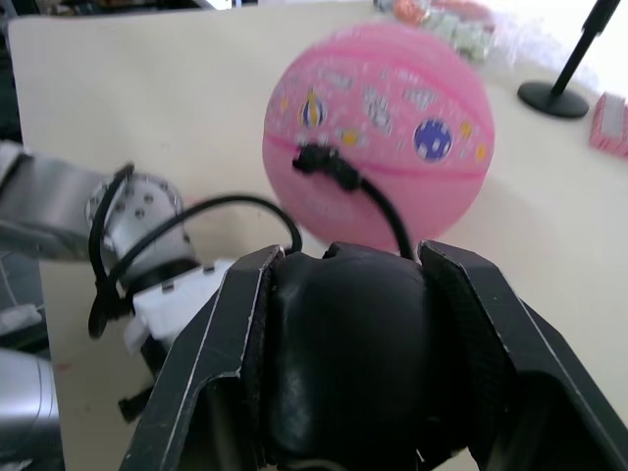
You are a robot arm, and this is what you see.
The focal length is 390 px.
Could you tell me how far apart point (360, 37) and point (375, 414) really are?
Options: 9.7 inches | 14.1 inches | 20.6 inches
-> 9.7 inches
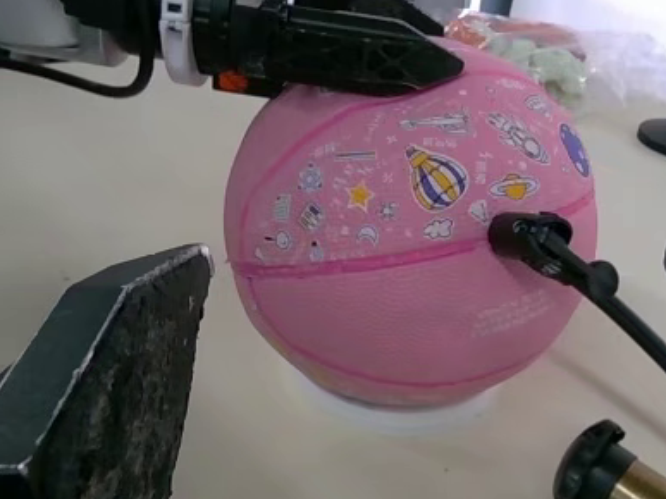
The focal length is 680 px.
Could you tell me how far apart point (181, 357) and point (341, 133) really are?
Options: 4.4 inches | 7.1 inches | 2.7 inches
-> 7.1 inches
